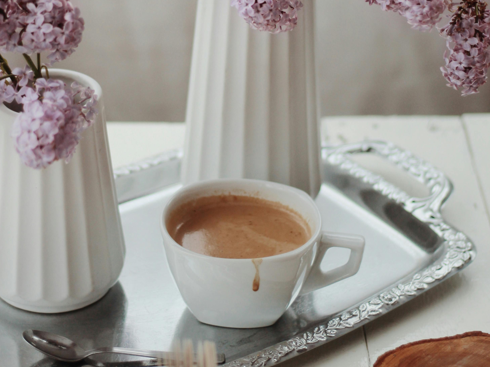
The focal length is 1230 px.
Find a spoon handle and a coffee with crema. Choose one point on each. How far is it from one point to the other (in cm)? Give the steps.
Spoon handle: at (143, 354), depth ~ 70.1 cm
Coffee with crema: at (237, 227), depth ~ 76.0 cm
Gap in the image plane ~ 8.5 cm
Depth gap = 76.0 - 70.1 = 5.9 cm
Distance = sqrt(gap in the image plane**2 + depth gap**2) = sqrt(8.5**2 + 5.9**2) = 10.3 cm
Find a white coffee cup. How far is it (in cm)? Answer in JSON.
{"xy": [239, 275], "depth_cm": 69.8}
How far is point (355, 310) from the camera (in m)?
0.748
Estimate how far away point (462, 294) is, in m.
0.783
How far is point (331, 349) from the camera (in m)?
0.732
